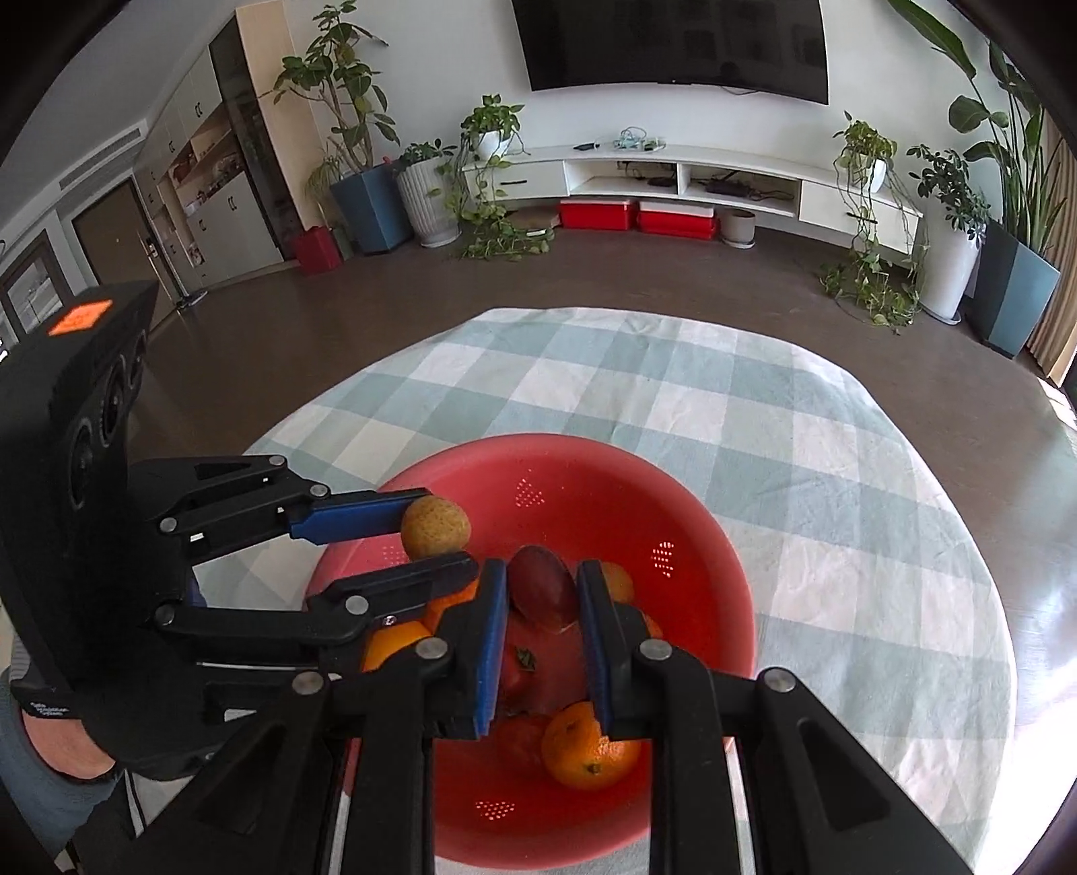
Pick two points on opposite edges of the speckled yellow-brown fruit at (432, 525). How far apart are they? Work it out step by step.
Real size ≈ 2.6 cm
Edges: (401, 533), (467, 517)
Size in pixels = √((467 − 401)² + (533 − 517)²) = 68 px
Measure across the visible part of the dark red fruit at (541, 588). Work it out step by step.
Real size ≈ 2.7 cm
Edges: (516, 552), (567, 625)
Size in pixels = √((567 − 516)² + (625 − 552)²) = 89 px
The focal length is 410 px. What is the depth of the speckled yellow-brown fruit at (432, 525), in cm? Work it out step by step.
Distance = focal length × real size / size in pixels = 410 × 2.6 / 68 = 15.7 cm
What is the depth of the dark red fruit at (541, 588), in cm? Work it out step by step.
Distance = focal length × real size / size in pixels = 410 × 2.7 / 89 = 12.4 cm
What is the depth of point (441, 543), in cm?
14.7
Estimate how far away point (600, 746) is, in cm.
12.0
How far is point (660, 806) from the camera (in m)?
0.044
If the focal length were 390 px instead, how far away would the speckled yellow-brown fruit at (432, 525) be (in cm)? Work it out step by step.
Distance = focal length × real size / size in pixels = 390 × 2.6 / 68 = 14.9 cm
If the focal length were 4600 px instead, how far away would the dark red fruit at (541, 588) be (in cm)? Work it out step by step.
Distance = focal length × real size / size in pixels = 4600 × 2.7 / 89 = 139.6 cm
